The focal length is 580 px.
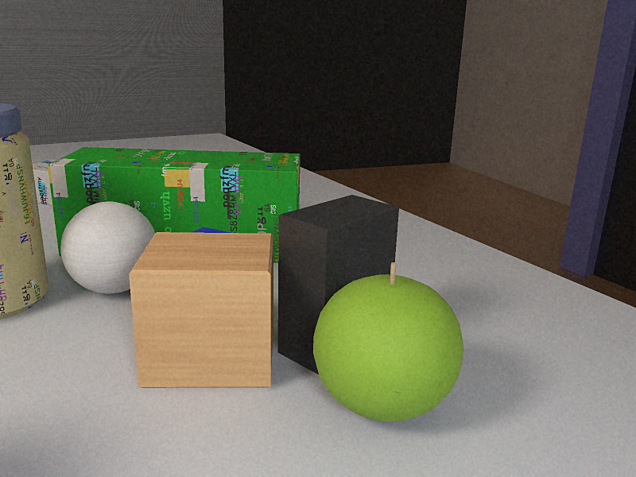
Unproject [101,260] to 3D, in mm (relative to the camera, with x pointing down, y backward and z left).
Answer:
(14, -379, 140)

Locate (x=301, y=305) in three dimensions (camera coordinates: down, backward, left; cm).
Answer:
(3.7, -32.0, 0.9)

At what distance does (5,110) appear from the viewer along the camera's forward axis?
1.145ft

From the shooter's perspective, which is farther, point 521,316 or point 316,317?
point 521,316

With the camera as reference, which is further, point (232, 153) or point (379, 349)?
point (232, 153)

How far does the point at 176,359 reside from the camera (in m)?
0.302

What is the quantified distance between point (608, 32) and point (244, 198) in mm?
1914

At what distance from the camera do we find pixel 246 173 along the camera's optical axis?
1.483 ft

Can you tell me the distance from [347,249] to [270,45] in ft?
10.497

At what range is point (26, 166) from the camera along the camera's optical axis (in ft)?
1.200

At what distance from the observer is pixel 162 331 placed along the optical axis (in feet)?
0.970

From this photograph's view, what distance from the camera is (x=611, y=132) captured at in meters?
1.983

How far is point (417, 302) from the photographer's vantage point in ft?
0.874

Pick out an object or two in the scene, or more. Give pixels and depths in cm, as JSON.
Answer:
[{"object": "block", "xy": [203, 310], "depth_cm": 29.3}]

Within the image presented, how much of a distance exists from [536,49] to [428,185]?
927 millimetres

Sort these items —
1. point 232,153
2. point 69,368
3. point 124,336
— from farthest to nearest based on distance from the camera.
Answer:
point 232,153 → point 124,336 → point 69,368

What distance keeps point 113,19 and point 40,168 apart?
0.403 metres

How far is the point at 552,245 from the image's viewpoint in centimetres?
248.7
